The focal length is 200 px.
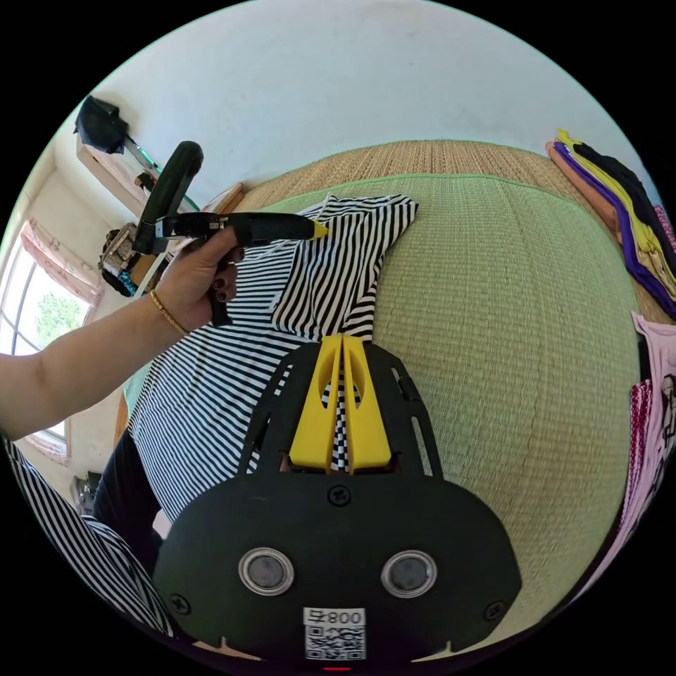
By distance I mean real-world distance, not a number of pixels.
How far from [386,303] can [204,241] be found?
0.640 feet

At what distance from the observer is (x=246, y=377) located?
0.773 feet

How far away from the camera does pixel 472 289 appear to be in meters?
0.17

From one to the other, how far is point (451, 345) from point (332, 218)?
0.26 metres

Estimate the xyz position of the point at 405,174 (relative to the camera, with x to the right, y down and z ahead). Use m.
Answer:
(0.127, -0.324, 0.290)

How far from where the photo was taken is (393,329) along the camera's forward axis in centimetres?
18.6

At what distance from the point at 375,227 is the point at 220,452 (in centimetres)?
36.0

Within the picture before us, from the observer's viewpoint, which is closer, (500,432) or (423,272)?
(500,432)

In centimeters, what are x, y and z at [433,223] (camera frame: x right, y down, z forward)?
(12.4, -15.8, 21.9)

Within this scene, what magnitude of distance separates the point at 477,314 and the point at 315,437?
175 mm

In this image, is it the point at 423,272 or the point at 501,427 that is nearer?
the point at 501,427

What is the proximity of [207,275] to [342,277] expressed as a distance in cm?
14.8

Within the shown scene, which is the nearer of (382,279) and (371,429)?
(371,429)

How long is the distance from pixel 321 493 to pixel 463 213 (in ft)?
1.06

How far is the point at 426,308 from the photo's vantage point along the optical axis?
0.593 feet

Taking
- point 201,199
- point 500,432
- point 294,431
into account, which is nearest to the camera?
point 294,431

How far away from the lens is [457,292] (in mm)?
173

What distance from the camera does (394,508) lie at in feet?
0.13

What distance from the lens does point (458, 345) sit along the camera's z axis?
15.5 cm

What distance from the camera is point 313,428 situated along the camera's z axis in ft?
0.22

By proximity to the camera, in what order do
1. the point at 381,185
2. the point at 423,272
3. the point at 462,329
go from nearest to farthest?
the point at 462,329 → the point at 423,272 → the point at 381,185

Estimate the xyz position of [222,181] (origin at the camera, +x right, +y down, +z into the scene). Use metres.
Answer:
(-0.570, -0.770, 0.654)

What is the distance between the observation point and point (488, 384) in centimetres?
13.2
